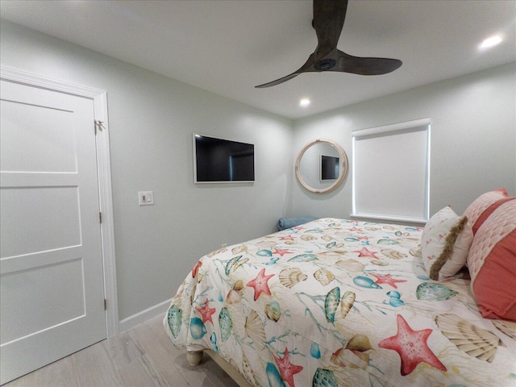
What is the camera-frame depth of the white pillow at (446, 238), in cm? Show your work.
Edge pixels: (446, 206), (446, 278)
Actual size across the line of sight ≈ 33.1 cm
Apparent size = 278 - 206 = 72 px
Focal length ≈ 210 px
Distance from the camera = focal length × actual size / apparent size = 210 × 33.1 / 72 = 96.5 cm
